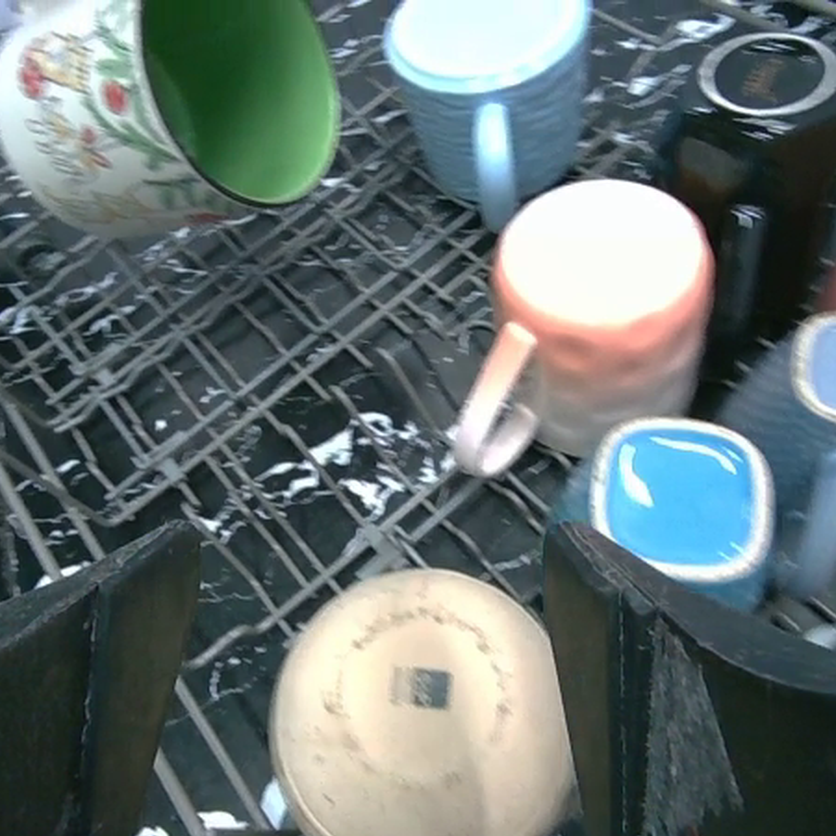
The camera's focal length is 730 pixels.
<question>Looking at this image, is the gripper to the left of the tan cup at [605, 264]? Yes or no?</question>
<answer>yes</answer>
<question>To line up with the dish rack at [123, 379], should the gripper sidestep left or right?</question>
<answer>left</answer>
<question>Measured from the camera, is the tan cup closer or farther than the dish rack at [123, 379]?</question>
<answer>closer</answer>
